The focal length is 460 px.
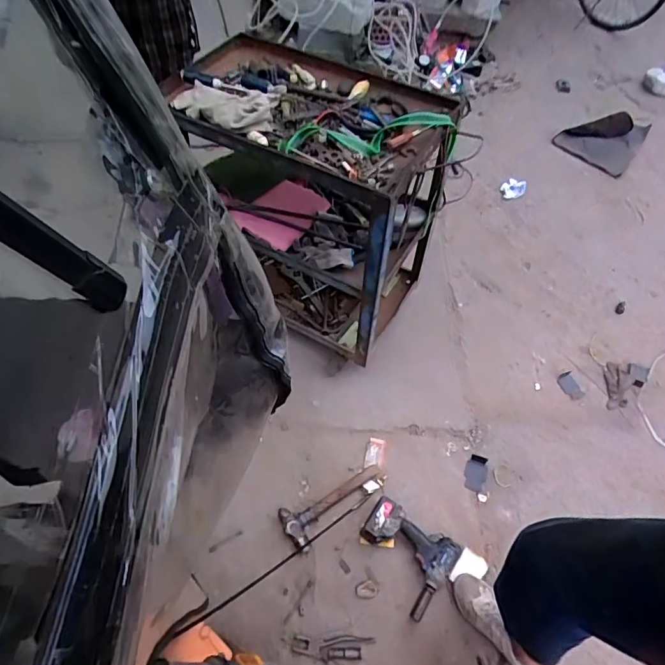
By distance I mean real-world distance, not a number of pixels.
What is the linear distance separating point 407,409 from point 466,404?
0.619ft

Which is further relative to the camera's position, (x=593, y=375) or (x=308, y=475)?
(x=593, y=375)

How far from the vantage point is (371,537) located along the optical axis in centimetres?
112.7

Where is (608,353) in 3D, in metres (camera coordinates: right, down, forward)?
(0.911, 0.071, 1.526)

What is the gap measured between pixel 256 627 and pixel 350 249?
89.6 centimetres

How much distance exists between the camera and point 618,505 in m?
1.27

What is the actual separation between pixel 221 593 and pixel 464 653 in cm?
57.2

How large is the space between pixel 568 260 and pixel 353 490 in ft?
3.90

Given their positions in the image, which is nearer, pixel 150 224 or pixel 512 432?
pixel 150 224

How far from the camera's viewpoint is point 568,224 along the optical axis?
182.4 cm

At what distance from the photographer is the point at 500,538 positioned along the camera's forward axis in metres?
1.19

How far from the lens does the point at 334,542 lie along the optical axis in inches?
45.44

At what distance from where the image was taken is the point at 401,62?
2277 mm

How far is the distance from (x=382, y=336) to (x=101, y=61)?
122.7cm

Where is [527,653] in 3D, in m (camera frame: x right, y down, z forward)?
(0.409, 0.674, 0.970)

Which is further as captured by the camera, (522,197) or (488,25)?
(488,25)

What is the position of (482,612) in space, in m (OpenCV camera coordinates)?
(0.342, 0.636, 1.051)

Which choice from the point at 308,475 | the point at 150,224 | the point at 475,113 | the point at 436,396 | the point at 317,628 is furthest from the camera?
the point at 475,113

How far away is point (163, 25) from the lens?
3.128 ft

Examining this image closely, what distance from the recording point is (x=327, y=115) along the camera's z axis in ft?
3.29

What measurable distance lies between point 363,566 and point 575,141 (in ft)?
6.61

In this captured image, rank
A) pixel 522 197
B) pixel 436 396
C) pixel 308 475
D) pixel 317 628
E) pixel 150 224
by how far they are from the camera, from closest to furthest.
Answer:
1. pixel 150 224
2. pixel 317 628
3. pixel 308 475
4. pixel 436 396
5. pixel 522 197

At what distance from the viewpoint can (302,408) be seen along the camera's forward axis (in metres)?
1.32
